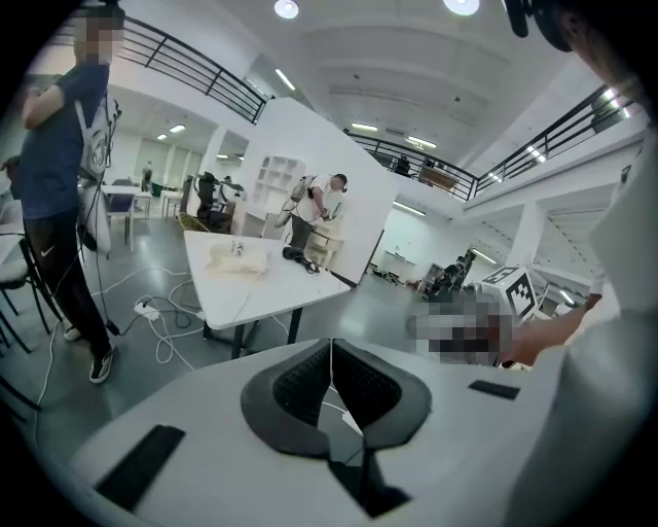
The surface at column 239, row 134 has a depth from the camera of 3.00 m.
As the crow flies, the surface at column 307, row 129 to the surface at column 435, row 232 is 4.87 m.
The camera sees the bag @ column 236, row 259 at a depth of 0.56 m.
The picture puts the surface at column 435, row 232 at a depth of 4.65 m.
The distance between the lens and the surface at column 376, row 296 is 3.00 m.
Measured from the camera, the farther of the surface at column 336, row 317 and the surface at column 307, row 129 is the surface at column 307, row 129.
Relative to the camera, the surface at column 472, row 242 sits at a depth of 4.22 m.
